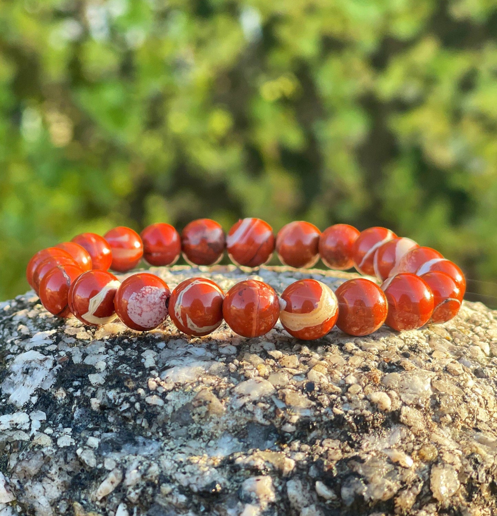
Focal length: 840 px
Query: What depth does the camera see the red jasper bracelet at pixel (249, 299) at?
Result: The camera is 4.7 inches from the red jasper bracelet at pixel (249, 299).
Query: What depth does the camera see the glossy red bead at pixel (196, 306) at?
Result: The camera is 4.8 inches from the glossy red bead at pixel (196, 306).
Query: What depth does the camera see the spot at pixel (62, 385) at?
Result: The camera is 4.7 inches from the spot at pixel (62, 385).
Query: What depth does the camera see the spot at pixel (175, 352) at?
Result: The camera is 4.8 inches from the spot at pixel (175, 352).
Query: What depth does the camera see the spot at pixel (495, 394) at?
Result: The camera is 4.7 inches from the spot at pixel (495, 394).
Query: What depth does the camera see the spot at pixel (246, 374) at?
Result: The camera is 4.6 inches from the spot at pixel (246, 374).
